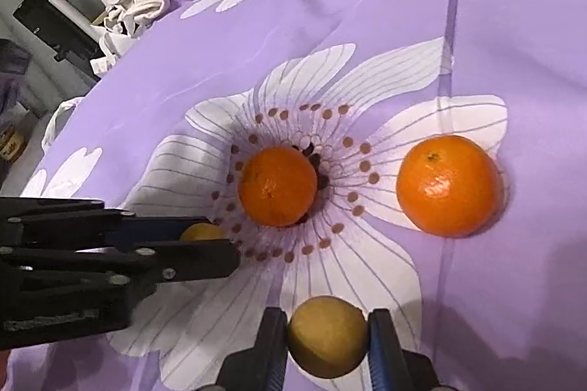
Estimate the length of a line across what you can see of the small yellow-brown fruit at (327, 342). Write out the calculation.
Real size: about 2.4 cm
Endpoints: (327, 296), (327, 378)
Size in the image = 378 - 296 = 82 px
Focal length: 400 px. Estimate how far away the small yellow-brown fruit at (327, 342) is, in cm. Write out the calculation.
Distance = focal length * real size / size in the image = 400 * 2.4 / 82 = 11.7 cm
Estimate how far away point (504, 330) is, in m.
0.141
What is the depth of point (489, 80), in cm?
19.5
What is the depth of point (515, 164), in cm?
17.2
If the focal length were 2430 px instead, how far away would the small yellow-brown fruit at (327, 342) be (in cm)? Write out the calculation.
Distance = focal length * real size / size in the image = 2430 * 2.4 / 82 = 71.1 cm
